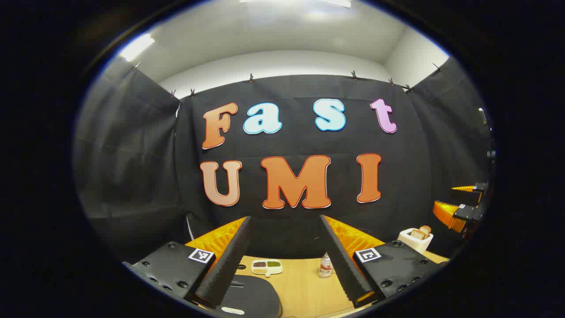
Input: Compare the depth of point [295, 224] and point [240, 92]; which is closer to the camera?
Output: Should be point [295, 224].
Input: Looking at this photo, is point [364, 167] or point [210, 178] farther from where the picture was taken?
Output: I'd go with point [210, 178].
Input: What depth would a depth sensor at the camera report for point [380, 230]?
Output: 0.523m from the camera.
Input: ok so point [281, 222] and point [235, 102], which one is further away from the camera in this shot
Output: It's point [235, 102].
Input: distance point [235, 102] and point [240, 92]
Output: I'd say 0.103m.
